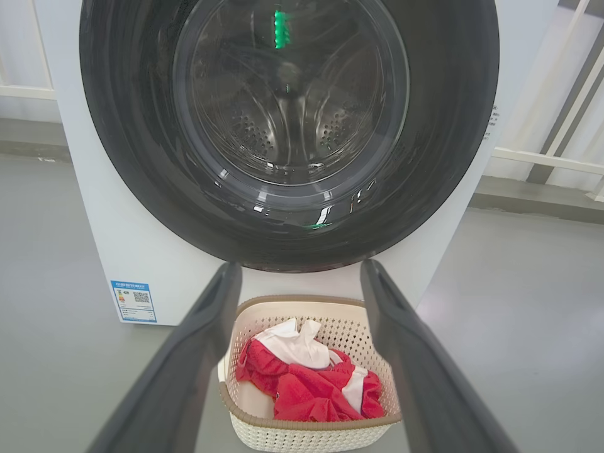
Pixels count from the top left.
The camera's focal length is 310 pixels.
Prompt: Distance to the point at column 497, row 204 exceeds distance to the point at column 413, row 265 by how much?
Response: 82.9 cm.

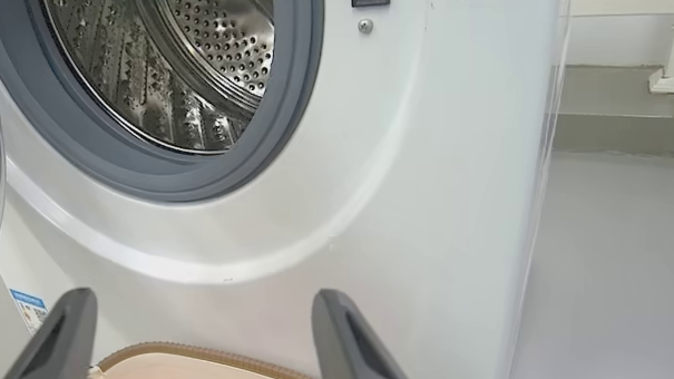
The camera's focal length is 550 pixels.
Prompt: Distance to the point at column 524, row 378 exceeds distance to the point at column 167, row 345 by how much?
Response: 14.1 cm.

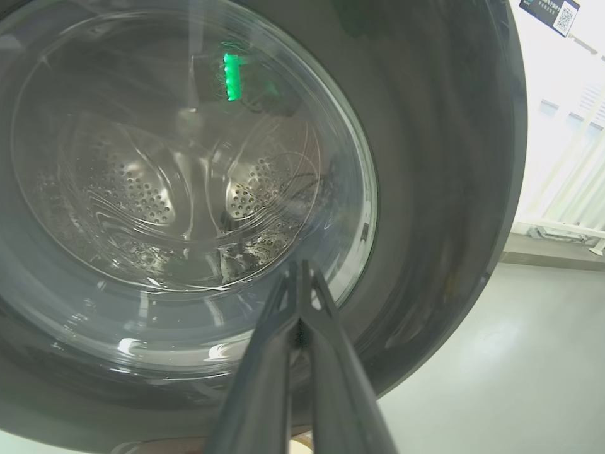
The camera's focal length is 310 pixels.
Prompt: Distance to the point at column 600, row 251 exceeds distance to the point at column 518, row 251 by how much?
Response: 29.3 cm.

